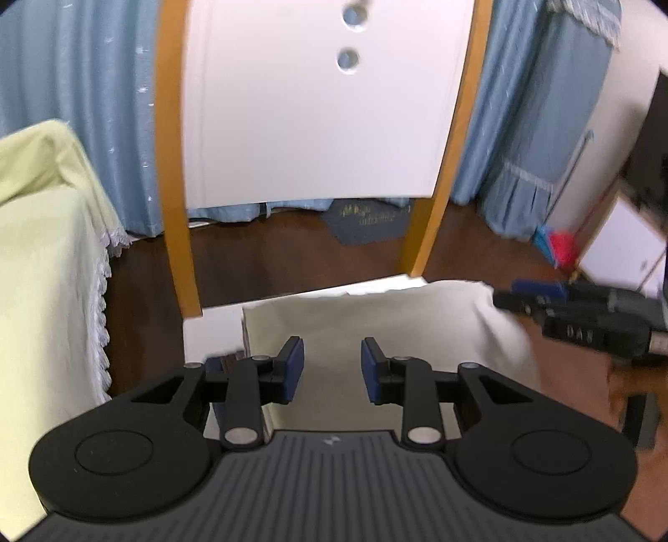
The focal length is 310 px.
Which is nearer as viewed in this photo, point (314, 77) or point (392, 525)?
point (392, 525)

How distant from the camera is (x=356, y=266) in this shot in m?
1.090

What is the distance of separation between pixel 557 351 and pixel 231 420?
4.630 feet

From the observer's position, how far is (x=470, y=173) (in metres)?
1.568

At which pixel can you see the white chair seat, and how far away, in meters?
(210, 334), 0.350 meters

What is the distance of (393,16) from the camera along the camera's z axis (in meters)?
0.233

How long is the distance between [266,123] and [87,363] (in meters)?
0.518

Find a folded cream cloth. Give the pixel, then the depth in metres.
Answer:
(376, 317), 0.209 metres

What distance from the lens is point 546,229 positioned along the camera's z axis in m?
1.564

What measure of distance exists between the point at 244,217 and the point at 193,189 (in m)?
0.856

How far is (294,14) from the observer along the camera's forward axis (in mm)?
209

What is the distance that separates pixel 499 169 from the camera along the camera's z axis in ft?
4.954

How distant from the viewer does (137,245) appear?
953 millimetres

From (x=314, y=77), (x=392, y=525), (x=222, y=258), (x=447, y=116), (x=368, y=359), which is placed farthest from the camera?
(x=222, y=258)

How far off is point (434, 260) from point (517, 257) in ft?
2.047

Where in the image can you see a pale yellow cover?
(45, 266)

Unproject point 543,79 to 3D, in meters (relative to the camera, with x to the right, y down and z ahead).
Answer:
(1.037, -0.968, 1.050)

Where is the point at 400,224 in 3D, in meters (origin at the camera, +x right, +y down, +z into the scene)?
(0.277, -0.211, 1.291)

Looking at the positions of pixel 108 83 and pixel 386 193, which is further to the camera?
pixel 108 83

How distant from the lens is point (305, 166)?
32.2 cm
